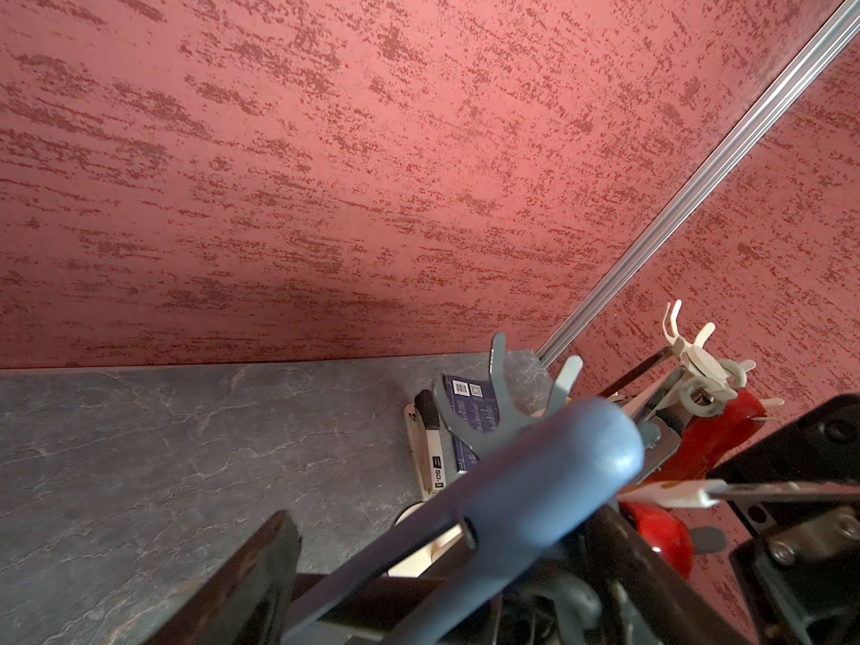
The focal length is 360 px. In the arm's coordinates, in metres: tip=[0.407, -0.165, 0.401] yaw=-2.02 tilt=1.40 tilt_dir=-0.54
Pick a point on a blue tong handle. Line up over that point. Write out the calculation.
Blue tong handle: at (555, 463)
Spot straight below the gripper: (442, 524)
Gap right in the picture ≈ 0.006 m
Gap up in the picture ≈ -0.003 m
Picture right, in the arm's axes = (cos(yaw), sin(yaw)) = (cos(-2.02), sin(-2.02)) = (-0.434, -0.901)
Picture up, in the arm's axes = (-sin(yaw), cos(yaw)) = (0.901, -0.434)
Move = gap right × picture right + gap up × picture up = 0.006 × (-0.434, -0.901) + (-0.003) × (0.901, -0.434) = (-0.005, -0.004) m
Target = tip + move = (0.407, -0.165) + (-0.005, -0.004) = (0.402, -0.169) m
Length of the move = √((-0.005)² + (-0.004)²) = 0.006 m
Lined up already (within 0.02 m)? 0.006 < 0.02, so yes
